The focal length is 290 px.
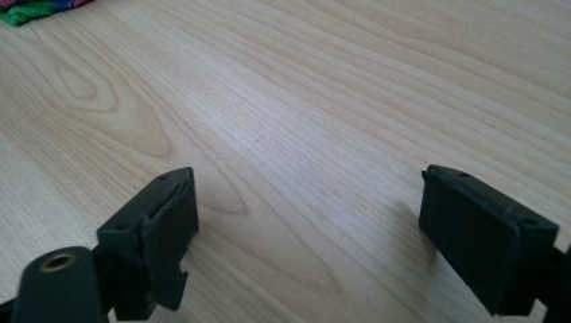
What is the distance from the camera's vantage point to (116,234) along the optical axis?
5.8 centimetres

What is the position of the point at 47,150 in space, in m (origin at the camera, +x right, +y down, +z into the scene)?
(-0.098, -0.005, 0.120)

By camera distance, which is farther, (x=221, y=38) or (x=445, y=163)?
(x=221, y=38)

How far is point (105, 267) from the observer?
5.9 centimetres

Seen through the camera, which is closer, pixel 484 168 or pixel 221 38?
pixel 484 168

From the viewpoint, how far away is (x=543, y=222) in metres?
0.059

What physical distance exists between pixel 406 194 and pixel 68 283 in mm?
104

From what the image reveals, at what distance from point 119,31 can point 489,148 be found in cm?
18.7

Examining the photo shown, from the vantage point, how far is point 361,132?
12.4cm

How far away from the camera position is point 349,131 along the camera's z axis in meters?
0.124

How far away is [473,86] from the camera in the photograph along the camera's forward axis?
5.37 inches

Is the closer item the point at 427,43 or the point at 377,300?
the point at 377,300

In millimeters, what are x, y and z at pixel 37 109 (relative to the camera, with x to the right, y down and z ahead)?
(-110, -24, 129)

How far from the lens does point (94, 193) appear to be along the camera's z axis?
111 mm

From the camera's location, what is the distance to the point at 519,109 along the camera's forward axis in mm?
130

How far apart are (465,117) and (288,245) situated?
0.313 feet

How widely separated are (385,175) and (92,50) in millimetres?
154
